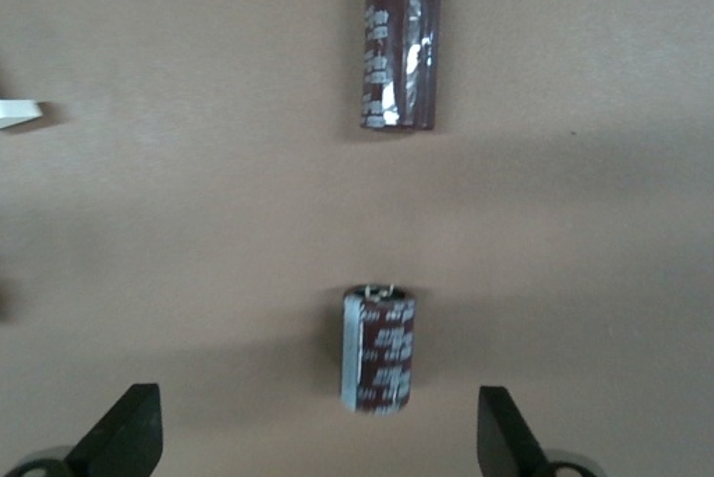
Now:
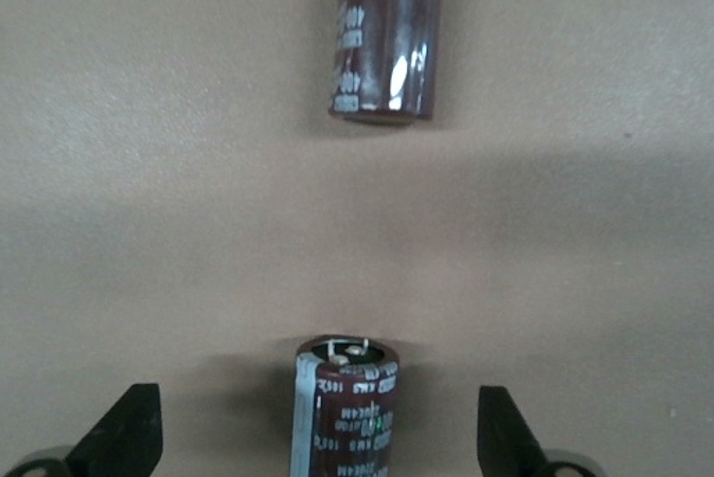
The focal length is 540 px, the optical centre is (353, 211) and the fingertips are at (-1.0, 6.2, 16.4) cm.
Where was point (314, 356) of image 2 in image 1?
[357, 296]
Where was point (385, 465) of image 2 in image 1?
[408, 369]
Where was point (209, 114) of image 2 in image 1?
[270, 127]
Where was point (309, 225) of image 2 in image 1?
[345, 206]
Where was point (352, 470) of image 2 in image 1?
[386, 373]
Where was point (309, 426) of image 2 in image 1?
[355, 344]
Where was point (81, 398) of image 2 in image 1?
[181, 338]
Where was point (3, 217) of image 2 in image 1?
[120, 208]
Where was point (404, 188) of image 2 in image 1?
[415, 176]
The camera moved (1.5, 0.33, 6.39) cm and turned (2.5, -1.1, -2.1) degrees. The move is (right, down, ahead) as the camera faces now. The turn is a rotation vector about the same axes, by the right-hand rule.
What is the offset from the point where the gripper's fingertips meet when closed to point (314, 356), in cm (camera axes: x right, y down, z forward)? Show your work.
Same point in image 1: (357, 296)
Lens distortion: small
With the camera's turn undone = (357, 296) rotated by (-2.5, 1.1, 2.1) degrees = (364, 321)
Disparity in x = 364 - 314 = 50 px
Pixels from centre = 364 - 353 = 11 px
Depth = (focal length · move right - pixels from centre · move ahead) / disparity = (540 · 1.5 - 11 · 6.39) / 50 = (810 - 70.29) / 50 = 739.71 / 50 = 14.8 cm
Right of the camera = (x - centre x) · depth / focal length = (314 - 353) · 14.8 / 540 = -1.1 cm
Down from the camera = (y - centre y) · depth / focal length = (356 - 211) · 14.8 / 540 = 4.0 cm
From the fingertips = (right, down, depth) - fingertips = (-1.1, 4.0, 14.8) - (-1.0, 6.2, 16.4) = (-0.1, -2.2, -1.6) cm
Between the fingers? no
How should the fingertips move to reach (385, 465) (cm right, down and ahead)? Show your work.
Same point in image 1: (408, 369)
Lens distortion: small
With the camera's turn undone = (408, 369) rotated by (-2.5, 1.1, 2.1) degrees = (413, 397)
Disparity in y = 397 - 465 = -68 px
Pixels from centre = 397 - 211 = 186 px
Depth = (focal length · move down - pixels from centre · move ahead) / disparity = (540 · 0.33 - 186 · 6.39) / (-68) = (178.2 - 1188.54) / (-68) = -1010.34 / (-68) = 14.9 cm
Right of the camera = (x - centre x) · depth / focal length = (385 - 353) · 14.9 / 540 = 0.9 cm
Down from the camera = (y - centre y) · depth / focal length = (465 - 211) · 14.9 / 540 = 7.0 cm
From the fingertips = (right, down, depth) - fingertips = (0.9, 7.0, 14.9) - (-1.0, 6.2, 16.4) = (1.9, 0.8, -1.5) cm
Between the fingers? yes
